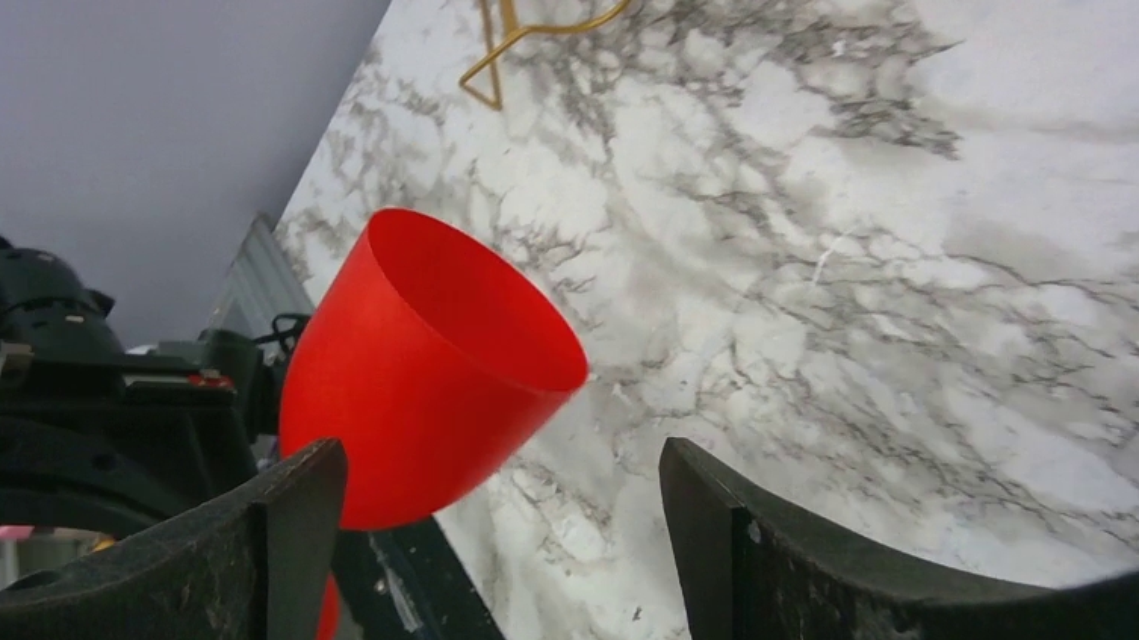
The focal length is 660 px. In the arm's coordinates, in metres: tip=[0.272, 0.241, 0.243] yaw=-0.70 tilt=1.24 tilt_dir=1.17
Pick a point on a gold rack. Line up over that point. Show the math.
Gold rack: pixel (513, 31)
Going straight down, the gripper lands at: (824, 494)
Offset right in the picture ≈ -0.155 m
Offset up in the picture ≈ 0.324 m
Picture right, in the arm's axes = (cos(yaw), sin(yaw)) = (cos(-0.70), sin(-0.70)) = (0.765, -0.644)
Picture up, in the arm's axes = (-sin(yaw), cos(yaw)) = (0.644, 0.765)
Move = offset right * picture right + offset up * picture up = -0.155 * (0.765, -0.644) + 0.324 * (0.644, 0.765) = (0.090, 0.348) m
Target = tip + move = (0.272, 0.241) + (0.090, 0.348) = (0.362, 0.589) m
Length of the move = sqrt(0.090^2 + 0.348^2) = 0.359 m
Lined up before the move (within 0.02 m)? 0.359 >= 0.02, so no
